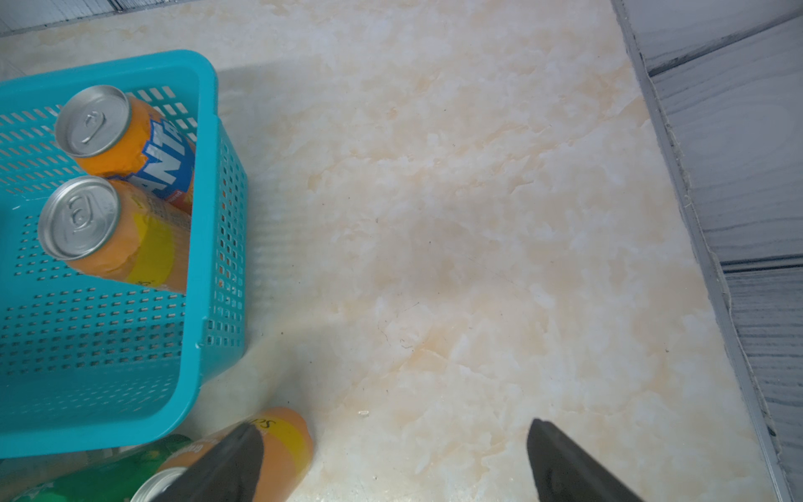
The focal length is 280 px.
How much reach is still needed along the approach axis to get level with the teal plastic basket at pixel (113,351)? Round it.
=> 15 cm
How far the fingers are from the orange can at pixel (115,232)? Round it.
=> 21 cm
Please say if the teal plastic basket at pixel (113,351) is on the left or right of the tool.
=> left
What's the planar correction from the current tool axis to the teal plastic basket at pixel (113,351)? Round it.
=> left 28 cm, down 11 cm
